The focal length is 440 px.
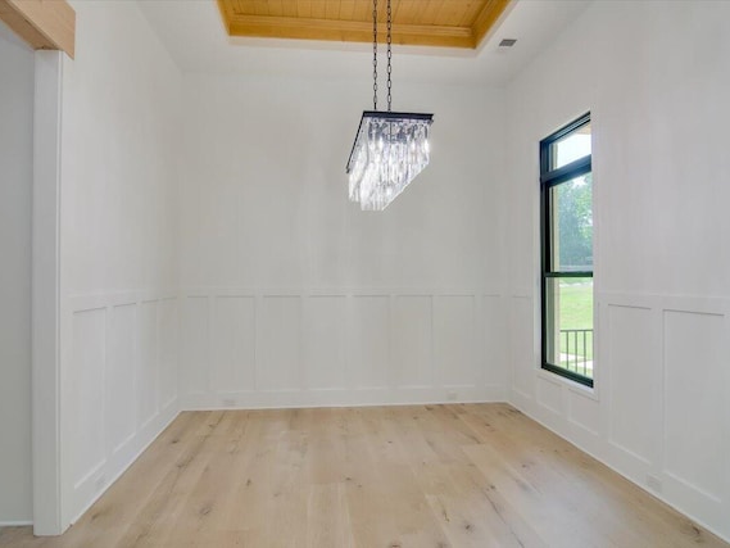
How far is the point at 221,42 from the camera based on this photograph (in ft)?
11.7

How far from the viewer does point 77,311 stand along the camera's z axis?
2277 mm

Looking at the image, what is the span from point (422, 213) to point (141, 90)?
260cm

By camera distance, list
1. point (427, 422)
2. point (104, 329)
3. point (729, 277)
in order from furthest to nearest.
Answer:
1. point (427, 422)
2. point (104, 329)
3. point (729, 277)

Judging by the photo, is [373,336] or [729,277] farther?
[373,336]

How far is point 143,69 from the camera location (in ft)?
10.5

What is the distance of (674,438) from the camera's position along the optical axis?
7.74 ft

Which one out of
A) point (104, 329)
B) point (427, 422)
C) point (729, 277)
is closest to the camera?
point (729, 277)

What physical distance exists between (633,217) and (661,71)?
82cm

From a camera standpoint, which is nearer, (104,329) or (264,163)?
(104,329)

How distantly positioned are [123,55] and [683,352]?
12.4ft

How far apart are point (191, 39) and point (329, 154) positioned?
1.47 m

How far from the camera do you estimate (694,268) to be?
2236 mm

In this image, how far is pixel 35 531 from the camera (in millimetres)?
2074

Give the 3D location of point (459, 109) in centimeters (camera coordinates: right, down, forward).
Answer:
(95, -165, 441)

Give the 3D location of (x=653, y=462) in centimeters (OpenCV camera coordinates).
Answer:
(163, 107, 249)

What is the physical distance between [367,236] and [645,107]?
2.43m

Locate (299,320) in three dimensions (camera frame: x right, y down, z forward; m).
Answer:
(-0.63, 0.44, 4.17)

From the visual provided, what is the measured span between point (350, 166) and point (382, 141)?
884 millimetres

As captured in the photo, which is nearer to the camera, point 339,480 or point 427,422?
point 339,480

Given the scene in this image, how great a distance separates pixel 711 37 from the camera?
2.16m

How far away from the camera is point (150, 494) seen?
249cm

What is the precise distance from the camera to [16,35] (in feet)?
6.73
